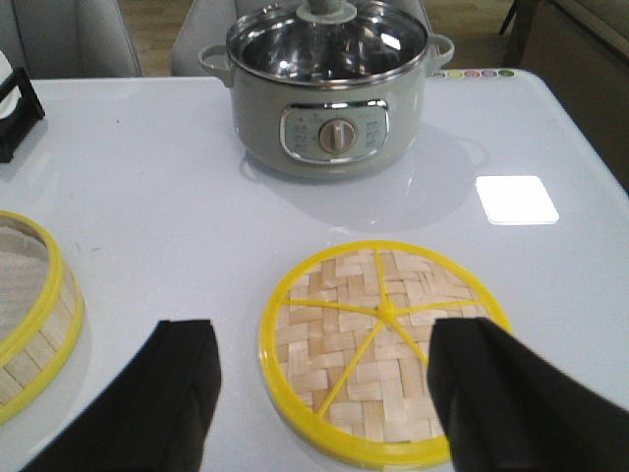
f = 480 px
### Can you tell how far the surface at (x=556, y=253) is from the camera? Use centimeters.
51.5cm

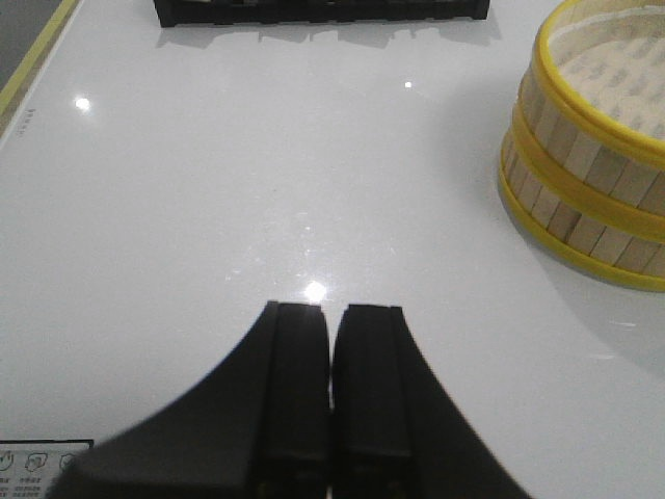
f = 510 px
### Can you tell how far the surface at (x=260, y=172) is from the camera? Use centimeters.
47.5cm

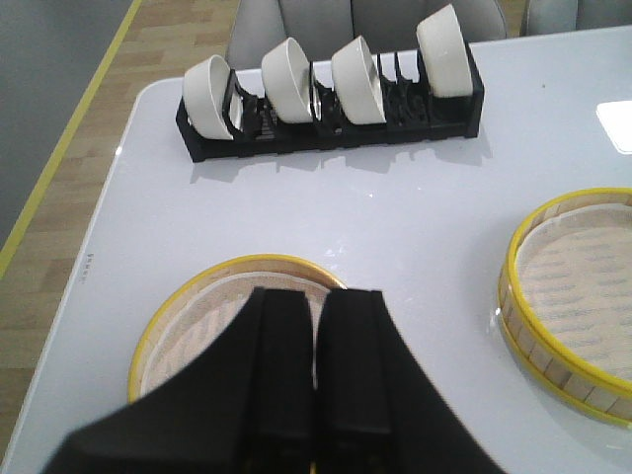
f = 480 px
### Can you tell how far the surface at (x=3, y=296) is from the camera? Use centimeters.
159.5cm

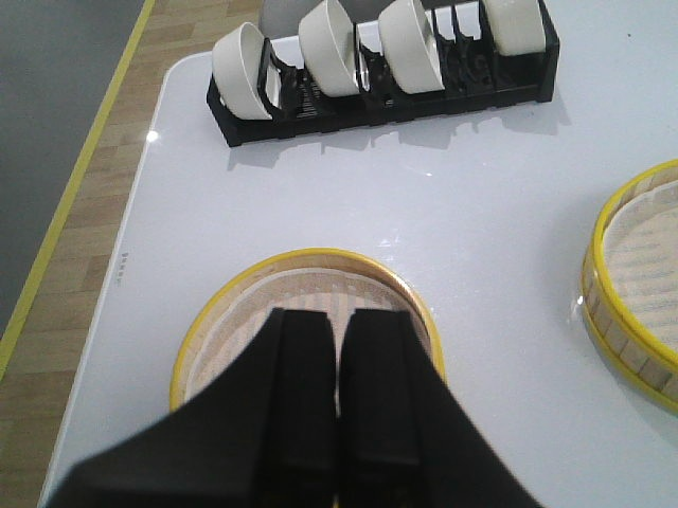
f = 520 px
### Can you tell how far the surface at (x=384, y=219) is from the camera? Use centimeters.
56.0cm

